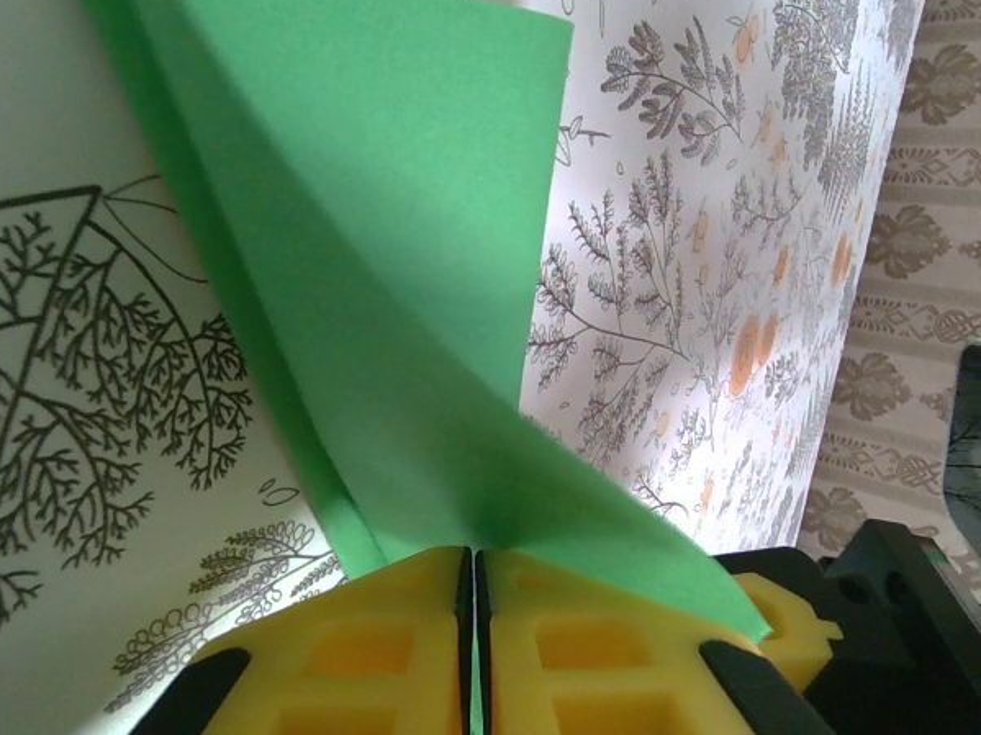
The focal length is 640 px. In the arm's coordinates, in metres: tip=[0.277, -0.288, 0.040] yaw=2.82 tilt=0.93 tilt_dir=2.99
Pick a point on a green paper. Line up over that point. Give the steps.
Green paper: pixel (349, 128)
Where the gripper would land: (384, 532)
Error right in the image ≈ 0.001 m
Error up in the image ≈ 0.063 m
Image right, in the arm's axes = (cos(yaw), sin(yaw)) = (cos(2.82), sin(2.82)) = (-0.949, 0.316)
Image up, in the arm's axes = (-sin(yaw), cos(yaw)) = (-0.316, -0.949)
Move = error right * image right + error up * image up = 0.001 * (-0.949, 0.316) + 0.063 * (-0.316, -0.949) = (-0.021, -0.059) m
Goal = tip + move = (0.277, -0.288) + (-0.021, -0.059) = (0.256, -0.347) m
Distance to move = sqrt((-0.021)^2 + (-0.059)^2) = 0.063 m
Lined up before the move (within 0.02 m)? 0.063 >= 0.02, so no
